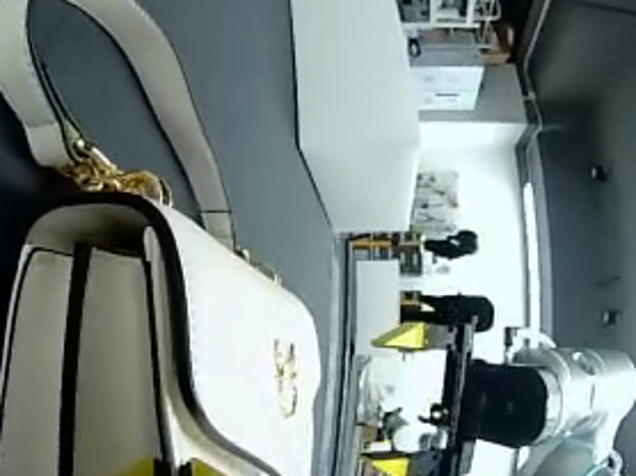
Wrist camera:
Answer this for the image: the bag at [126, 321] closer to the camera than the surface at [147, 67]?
yes

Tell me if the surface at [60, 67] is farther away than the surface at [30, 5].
yes

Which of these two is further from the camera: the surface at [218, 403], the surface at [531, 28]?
the surface at [531, 28]

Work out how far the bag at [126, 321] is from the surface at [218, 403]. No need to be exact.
3 cm

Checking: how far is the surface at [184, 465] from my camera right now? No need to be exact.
10 cm

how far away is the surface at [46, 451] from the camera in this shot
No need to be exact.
11 cm

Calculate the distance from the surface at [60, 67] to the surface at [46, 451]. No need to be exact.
13 cm

